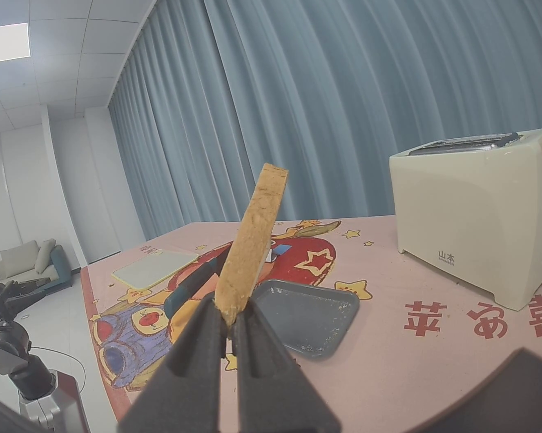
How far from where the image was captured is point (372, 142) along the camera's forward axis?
0.89m

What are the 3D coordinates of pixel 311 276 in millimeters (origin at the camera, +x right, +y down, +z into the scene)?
(69, 101, 358)

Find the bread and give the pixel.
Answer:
(251, 238)

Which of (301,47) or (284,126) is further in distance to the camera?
(284,126)

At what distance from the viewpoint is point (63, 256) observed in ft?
7.58

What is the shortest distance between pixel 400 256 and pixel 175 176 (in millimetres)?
2119

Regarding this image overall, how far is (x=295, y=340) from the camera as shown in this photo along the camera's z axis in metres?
0.23

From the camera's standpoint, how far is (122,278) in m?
0.50

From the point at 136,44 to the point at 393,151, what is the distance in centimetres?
286.1

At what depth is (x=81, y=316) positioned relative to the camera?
157.4 cm

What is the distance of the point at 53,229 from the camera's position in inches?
93.21

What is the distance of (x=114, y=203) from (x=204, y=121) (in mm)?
2866

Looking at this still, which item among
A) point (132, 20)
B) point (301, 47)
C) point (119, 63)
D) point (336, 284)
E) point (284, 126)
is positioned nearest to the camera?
point (336, 284)

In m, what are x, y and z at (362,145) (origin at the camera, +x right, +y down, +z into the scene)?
(0.427, -0.311, 0.918)

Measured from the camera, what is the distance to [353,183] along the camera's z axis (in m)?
1.02

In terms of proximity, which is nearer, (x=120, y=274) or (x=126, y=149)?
(x=120, y=274)

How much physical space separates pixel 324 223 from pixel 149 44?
2.47 m

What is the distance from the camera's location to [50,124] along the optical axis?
2.20 m
